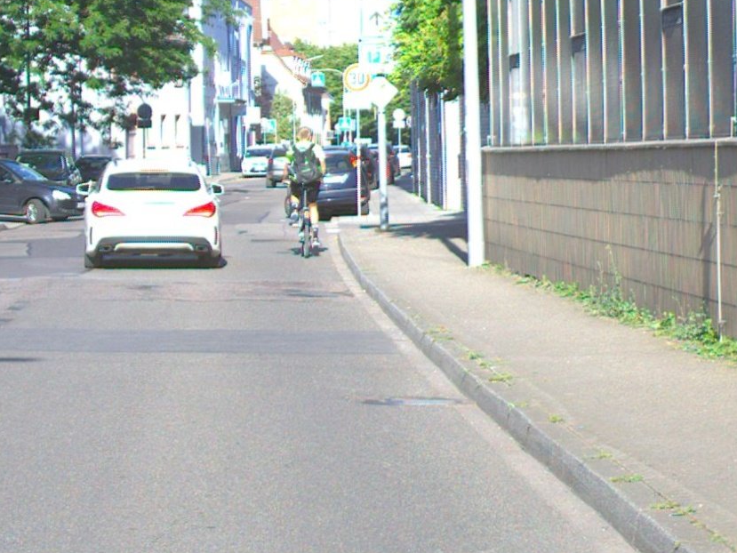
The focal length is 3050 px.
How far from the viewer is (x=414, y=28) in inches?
1953

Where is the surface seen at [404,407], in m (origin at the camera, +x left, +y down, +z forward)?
(-0.22, 0.80, 18.68)

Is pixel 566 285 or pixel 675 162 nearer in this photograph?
pixel 675 162

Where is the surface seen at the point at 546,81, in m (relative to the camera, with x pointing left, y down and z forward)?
(-1.87, -2.03, 31.94)

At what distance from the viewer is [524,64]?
33917 mm

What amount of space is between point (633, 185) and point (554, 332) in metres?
2.00

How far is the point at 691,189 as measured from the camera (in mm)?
22253

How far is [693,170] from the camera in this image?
2218cm

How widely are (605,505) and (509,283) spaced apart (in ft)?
59.9

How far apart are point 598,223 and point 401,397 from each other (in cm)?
784

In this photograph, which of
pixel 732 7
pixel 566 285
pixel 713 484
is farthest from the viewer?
pixel 566 285

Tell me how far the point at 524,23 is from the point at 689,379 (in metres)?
15.9

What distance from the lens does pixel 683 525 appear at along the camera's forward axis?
11.6 m

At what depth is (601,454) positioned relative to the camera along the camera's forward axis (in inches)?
564

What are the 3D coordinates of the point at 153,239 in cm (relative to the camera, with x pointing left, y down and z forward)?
(271, -46, 3836)

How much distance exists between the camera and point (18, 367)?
2131 centimetres

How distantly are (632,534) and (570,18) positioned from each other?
17.9 m

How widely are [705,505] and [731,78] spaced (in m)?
9.30

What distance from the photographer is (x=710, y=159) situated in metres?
21.4

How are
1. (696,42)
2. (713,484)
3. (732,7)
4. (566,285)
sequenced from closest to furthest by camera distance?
(713,484) → (732,7) → (696,42) → (566,285)

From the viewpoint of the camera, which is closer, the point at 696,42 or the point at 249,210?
the point at 696,42

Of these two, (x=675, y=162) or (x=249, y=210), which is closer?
(x=675, y=162)

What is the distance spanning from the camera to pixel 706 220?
2147cm
